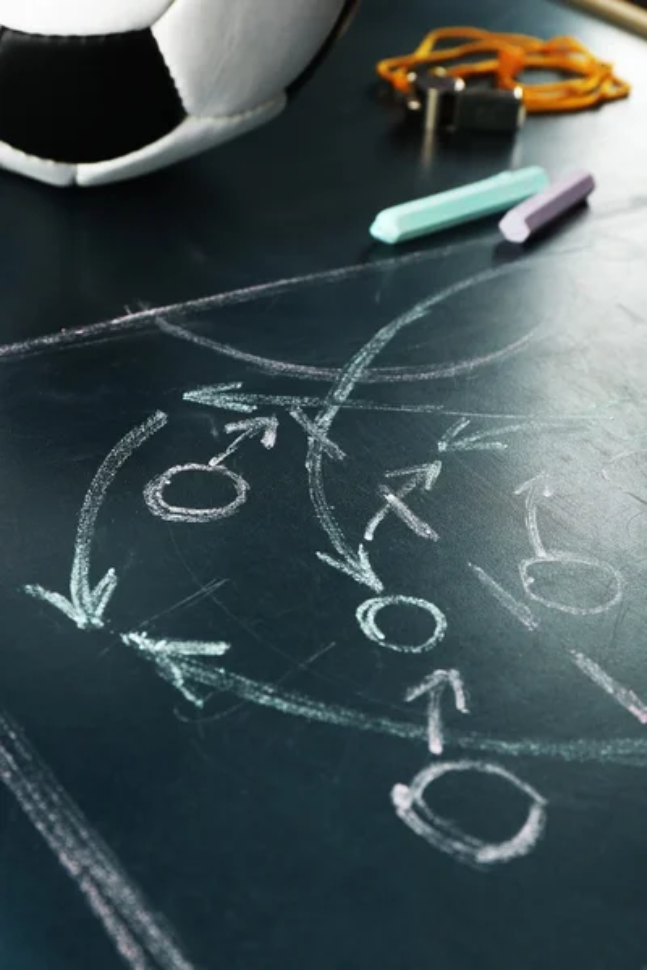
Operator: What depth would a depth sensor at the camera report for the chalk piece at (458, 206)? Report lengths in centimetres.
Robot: Approx. 79.1cm.
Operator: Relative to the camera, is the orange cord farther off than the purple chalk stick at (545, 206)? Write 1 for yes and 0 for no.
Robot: 1
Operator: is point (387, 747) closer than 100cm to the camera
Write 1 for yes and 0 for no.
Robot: 1
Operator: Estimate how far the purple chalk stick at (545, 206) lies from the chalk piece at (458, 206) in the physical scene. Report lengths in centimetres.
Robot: Approx. 3.2cm.
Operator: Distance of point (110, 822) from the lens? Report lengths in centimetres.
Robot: Approx. 54.3cm.
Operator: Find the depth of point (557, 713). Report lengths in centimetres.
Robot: Approx. 57.6cm.
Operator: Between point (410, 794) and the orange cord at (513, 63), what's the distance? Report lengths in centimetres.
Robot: Approx. 45.2cm.
